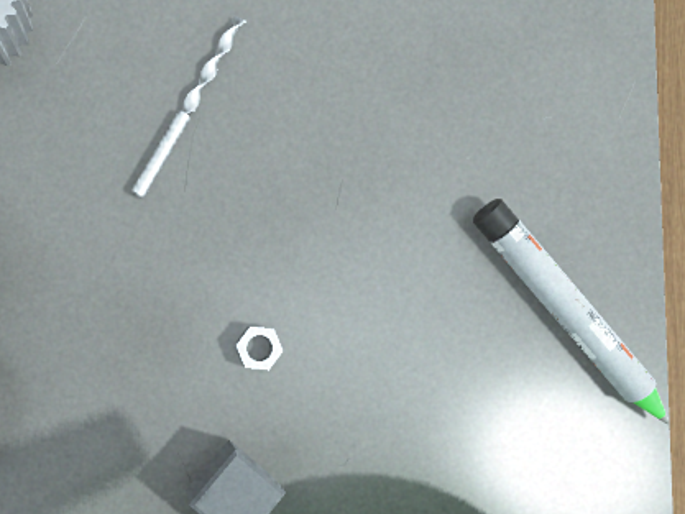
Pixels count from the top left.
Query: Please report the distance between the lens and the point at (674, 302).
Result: Roughly 114.4 cm.
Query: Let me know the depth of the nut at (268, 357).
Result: Looks like 19.7 cm.
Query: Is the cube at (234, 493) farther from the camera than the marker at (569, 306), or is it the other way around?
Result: It would be the marker.
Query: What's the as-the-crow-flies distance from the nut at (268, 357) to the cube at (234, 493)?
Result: I get 4.2 cm.
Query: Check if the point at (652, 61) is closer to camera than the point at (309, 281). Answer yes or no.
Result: no
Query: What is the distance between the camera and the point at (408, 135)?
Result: That's 22.5 cm.
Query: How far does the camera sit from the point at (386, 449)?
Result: Maybe 21.0 cm.
